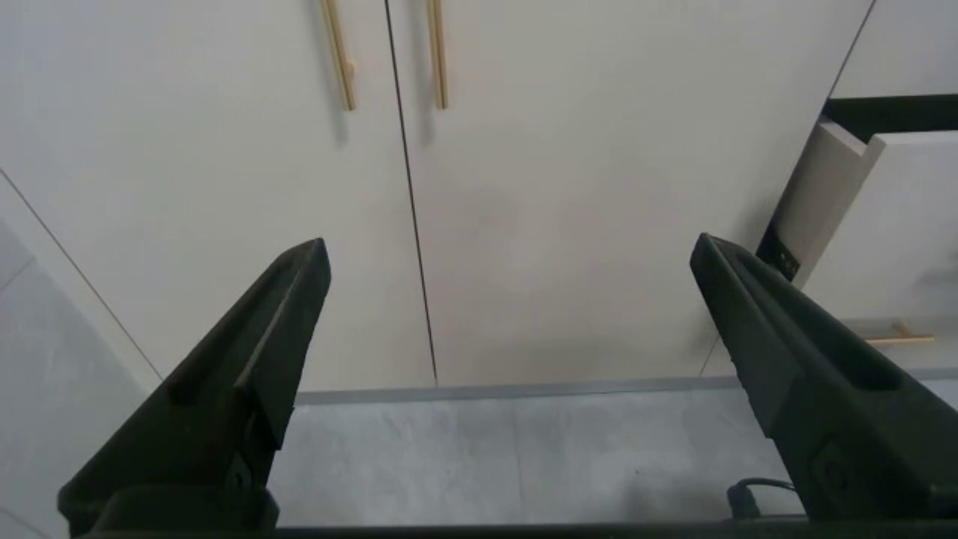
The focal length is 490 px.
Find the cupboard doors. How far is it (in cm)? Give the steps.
Pixel: (568, 180)
Edges: (418, 193), (780, 193)
Apparent size = 780 - 418 = 362 px
True size ≈ 37.0 cm
Depth = focal length · true size / apparent size = 490 · 37.0 / 362 = 50.1 cm
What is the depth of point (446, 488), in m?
0.69
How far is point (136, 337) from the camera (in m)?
0.60
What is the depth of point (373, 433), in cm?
75.0
